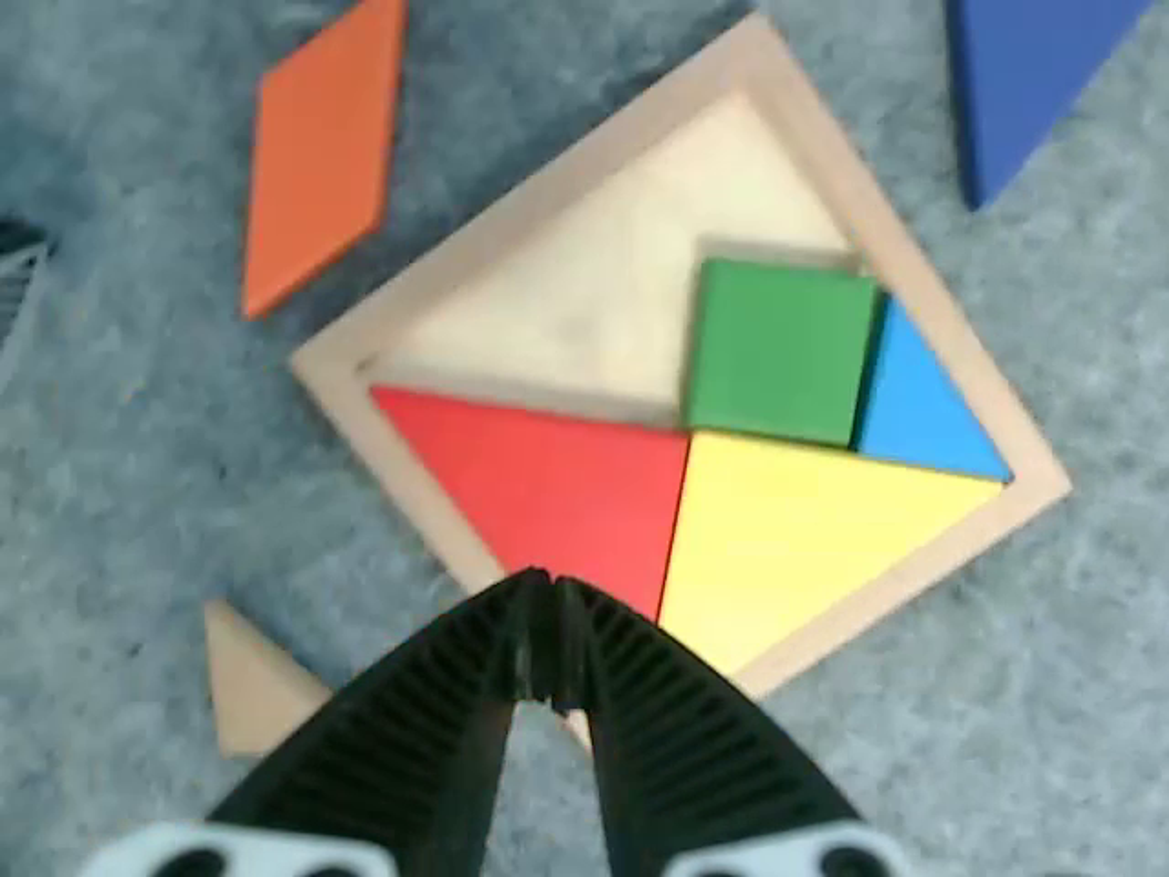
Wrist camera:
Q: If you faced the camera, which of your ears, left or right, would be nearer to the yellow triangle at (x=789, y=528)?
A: left
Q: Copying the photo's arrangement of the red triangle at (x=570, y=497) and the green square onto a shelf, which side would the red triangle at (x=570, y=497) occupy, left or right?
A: left
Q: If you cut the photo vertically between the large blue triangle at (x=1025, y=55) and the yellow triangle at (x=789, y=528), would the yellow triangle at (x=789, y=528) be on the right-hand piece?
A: no
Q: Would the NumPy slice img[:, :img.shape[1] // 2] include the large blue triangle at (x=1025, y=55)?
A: no
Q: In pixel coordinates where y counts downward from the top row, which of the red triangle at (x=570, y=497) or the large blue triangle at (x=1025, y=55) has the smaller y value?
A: the large blue triangle
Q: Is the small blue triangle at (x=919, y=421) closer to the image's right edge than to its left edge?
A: yes
